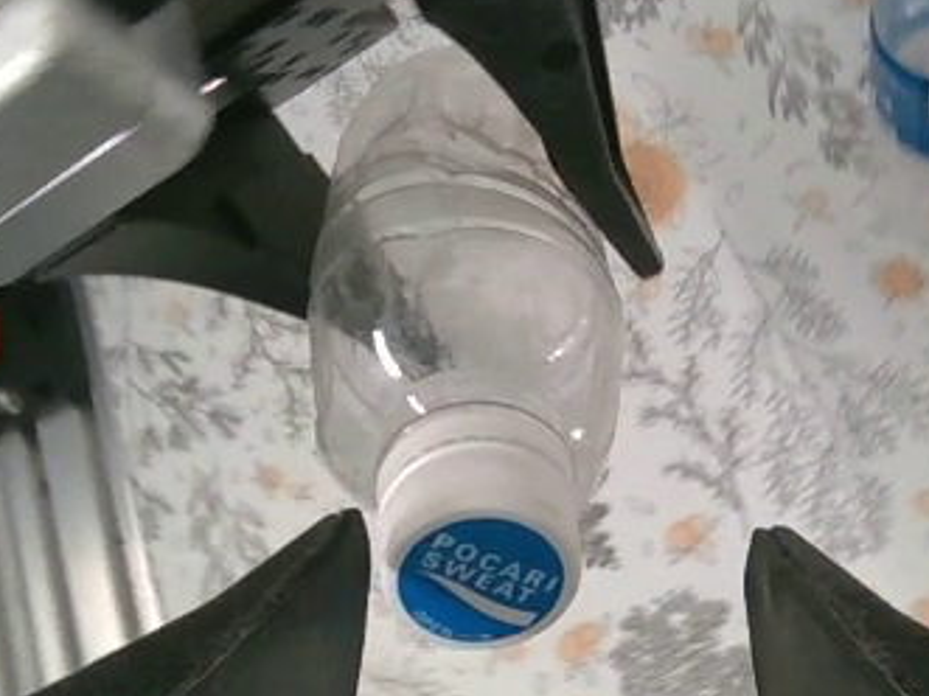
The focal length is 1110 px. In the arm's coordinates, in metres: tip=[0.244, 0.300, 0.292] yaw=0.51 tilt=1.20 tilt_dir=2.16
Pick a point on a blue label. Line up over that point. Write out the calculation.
Blue label: pixel (481, 579)
Going straight down, the gripper lands at: (574, 562)
Gap right in the picture ≈ -0.014 m
Gap up in the picture ≈ -0.002 m
Picture right, in the arm's axes = (cos(yaw), sin(yaw)) = (cos(0.51), sin(0.51)) = (0.873, 0.488)
Picture up, in the arm's axes = (-sin(yaw), cos(yaw)) = (-0.488, 0.873)
Move = gap right × picture right + gap up × picture up = -0.014 × (0.873, 0.488) + (-0.002) × (-0.488, 0.873) = (-0.011, -0.009) m
Target = tip + move = (0.244, 0.300) + (-0.011, -0.009) = (0.233, 0.291) m
Distance to move = √((-0.011)² + (-0.009)²) = 0.014 m
Lined up already (within 0.02 m)? 0.014 < 0.02, so yes
